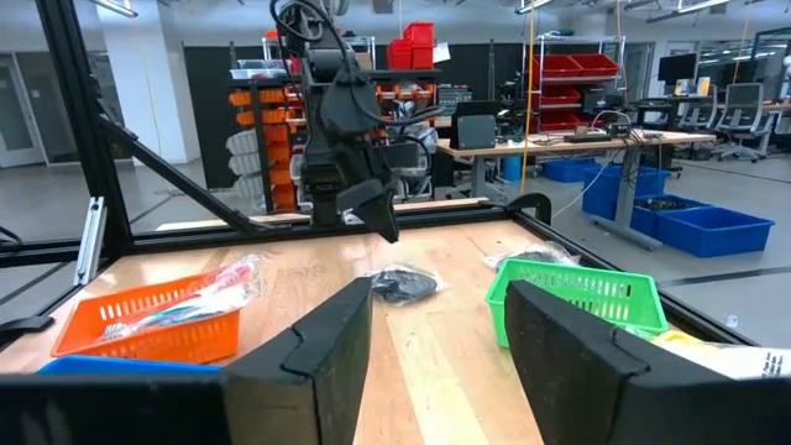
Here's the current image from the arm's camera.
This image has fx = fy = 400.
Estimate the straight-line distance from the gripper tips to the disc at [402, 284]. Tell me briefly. 16.9 inches from the fingertips.
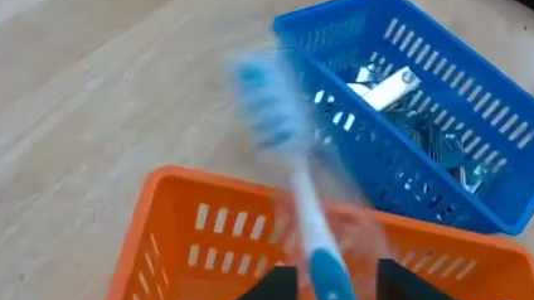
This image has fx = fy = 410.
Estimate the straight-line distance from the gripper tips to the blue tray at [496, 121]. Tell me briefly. 7.8 inches from the fingertips.
